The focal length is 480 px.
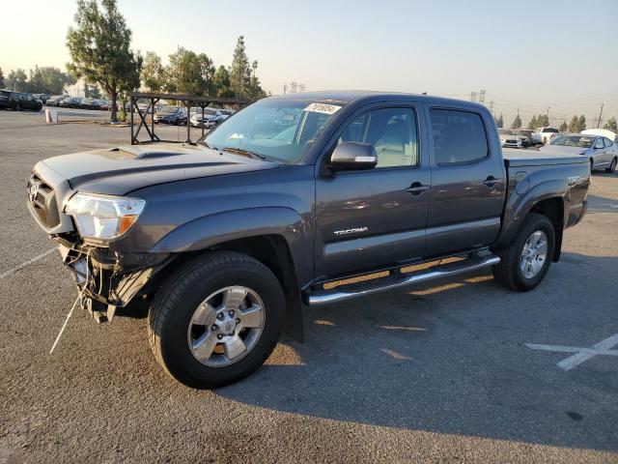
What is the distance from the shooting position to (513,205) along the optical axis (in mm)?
4766

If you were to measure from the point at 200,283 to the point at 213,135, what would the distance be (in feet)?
6.20

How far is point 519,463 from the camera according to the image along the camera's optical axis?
8.46 ft

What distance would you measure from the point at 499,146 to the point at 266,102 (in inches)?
91.7

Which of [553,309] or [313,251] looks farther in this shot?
[553,309]

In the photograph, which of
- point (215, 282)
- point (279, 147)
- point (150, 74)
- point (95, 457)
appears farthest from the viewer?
point (150, 74)

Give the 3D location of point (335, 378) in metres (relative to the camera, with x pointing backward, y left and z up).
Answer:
(-3.30, -0.18, -1.01)

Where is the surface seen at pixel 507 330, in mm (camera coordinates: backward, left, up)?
(-4234, -1757, -868)

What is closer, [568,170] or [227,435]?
[227,435]

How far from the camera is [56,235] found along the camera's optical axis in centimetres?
307

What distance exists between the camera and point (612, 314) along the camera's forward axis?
4.74m

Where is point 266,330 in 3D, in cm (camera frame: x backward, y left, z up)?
(-320, 29, -66)

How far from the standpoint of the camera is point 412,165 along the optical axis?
3.94 metres

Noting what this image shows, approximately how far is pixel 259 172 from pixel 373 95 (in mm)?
1305

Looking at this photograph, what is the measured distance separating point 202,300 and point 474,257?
2.98 m

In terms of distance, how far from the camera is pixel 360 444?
2.66m

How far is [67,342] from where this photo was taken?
3.53m

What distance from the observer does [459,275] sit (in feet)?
18.6

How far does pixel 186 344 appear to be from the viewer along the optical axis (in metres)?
2.90

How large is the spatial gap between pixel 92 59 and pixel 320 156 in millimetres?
33798

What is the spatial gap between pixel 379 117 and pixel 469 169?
1.09 metres

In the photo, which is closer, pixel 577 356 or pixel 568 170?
pixel 577 356

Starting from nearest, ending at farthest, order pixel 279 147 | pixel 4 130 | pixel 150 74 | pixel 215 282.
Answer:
pixel 215 282
pixel 279 147
pixel 4 130
pixel 150 74
